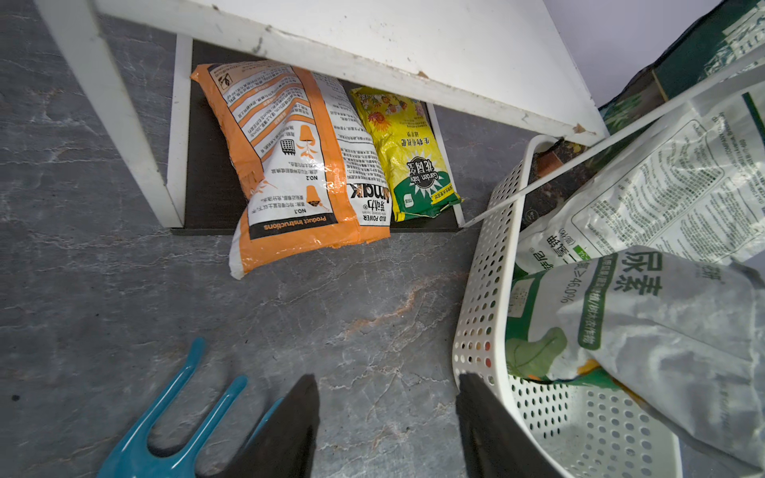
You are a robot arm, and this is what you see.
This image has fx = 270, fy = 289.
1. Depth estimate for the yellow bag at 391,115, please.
28.5 centimeters
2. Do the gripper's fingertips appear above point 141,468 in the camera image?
yes
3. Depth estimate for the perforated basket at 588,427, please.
30.9 centimeters
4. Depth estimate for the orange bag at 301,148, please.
19.0 centimeters
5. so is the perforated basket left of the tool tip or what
no
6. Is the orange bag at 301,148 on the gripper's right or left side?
left
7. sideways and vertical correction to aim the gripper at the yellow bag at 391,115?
0.7 centimeters to the right, 6.6 centimeters up
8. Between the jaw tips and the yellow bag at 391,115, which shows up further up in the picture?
the yellow bag at 391,115
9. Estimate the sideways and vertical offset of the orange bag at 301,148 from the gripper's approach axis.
6.0 centimeters to the left, 5.4 centimeters up
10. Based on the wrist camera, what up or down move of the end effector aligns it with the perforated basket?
23.6 centimeters down
